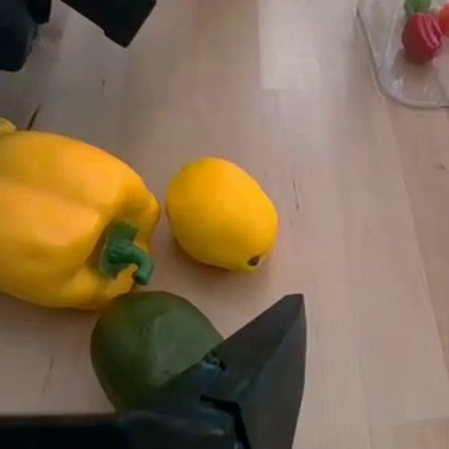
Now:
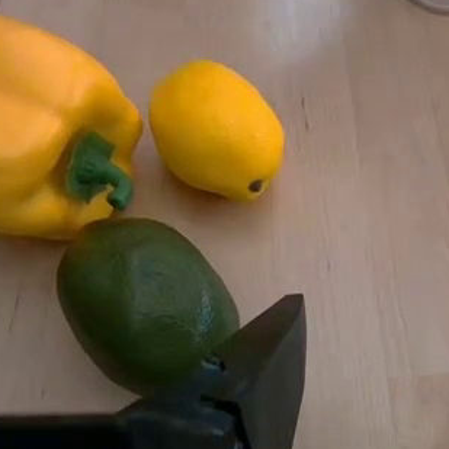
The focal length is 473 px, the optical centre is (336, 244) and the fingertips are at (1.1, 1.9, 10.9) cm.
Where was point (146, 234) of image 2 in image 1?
[164, 305]
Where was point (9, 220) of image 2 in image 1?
[53, 295]
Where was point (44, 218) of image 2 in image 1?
[79, 293]
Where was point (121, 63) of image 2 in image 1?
[144, 162]
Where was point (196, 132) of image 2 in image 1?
[205, 218]
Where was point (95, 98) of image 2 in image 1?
[125, 194]
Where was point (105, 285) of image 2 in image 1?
[131, 348]
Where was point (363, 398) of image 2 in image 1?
[348, 445]
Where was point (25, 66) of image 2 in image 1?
[72, 173]
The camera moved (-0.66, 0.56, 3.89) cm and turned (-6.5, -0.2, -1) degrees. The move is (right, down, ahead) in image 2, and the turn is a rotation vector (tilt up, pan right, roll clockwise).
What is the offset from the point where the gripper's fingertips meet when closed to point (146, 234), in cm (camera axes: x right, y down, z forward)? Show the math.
Same point in image 1: (164, 305)
Lens distortion: small
With the camera's turn undone = (164, 305) rotated by (6.5, 0.2, 1) degrees = (167, 248)
Shift in x = 167 - 146 = 21 px
Pixels from centre = 167 - 336 = -169 px
Depth = (focal length * move right - pixels from centre * move ahead) / shift = (473 * (-0.66) - (-169) * 3.89) / 21 = (-312.18 - (-657.41)) / 21 = 345.23 / 21 = 16.4 cm
Right of the camera = (x - centre x) * depth / focal length = (146 - 336) * 16.4 / 473 = -6.6 cm
Down from the camera = (y - centre y) * depth / focal length = (234 - 244) * 16.4 / 473 = -0.3 cm
Offset = (right, down, depth) - fingertips = (-6.6, -0.3, 16.4) - (1.1, 1.9, 10.9) = (-7.7, -2.2, 5.5) cm
Would closing now pinch that exact spot? no
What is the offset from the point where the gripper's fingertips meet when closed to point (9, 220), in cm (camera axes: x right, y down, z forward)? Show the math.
Same point in image 1: (53, 295)
Lens distortion: small
With the camera's turn undone = (53, 295) rotated by (6.5, 0.2, 1) degrees = (56, 236)
Shift in x = 56 - 9 = 47 px
Pixels from centre = 56 - 336 = -280 px
Depth = (focal length * move right - pixels from centre * move ahead) / shift = (473 * (-0.66) - (-280) * 3.89) / 47 = (-312.18 - (-1089.2)) / 47 = 777.02 / 47 = 16.5 cm
Right of the camera = (x - centre x) * depth / focal length = (9 - 336) * 16.5 / 473 = -11.4 cm
Down from the camera = (y - centre y) * depth / focal length = (220 - 244) * 16.5 / 473 = -0.8 cm
Offset = (right, down, depth) - fingertips = (-11.4, -0.8, 16.5) - (1.1, 1.9, 10.9) = (-12.5, -2.7, 5.6) cm
Would closing now pinch that exact spot? no
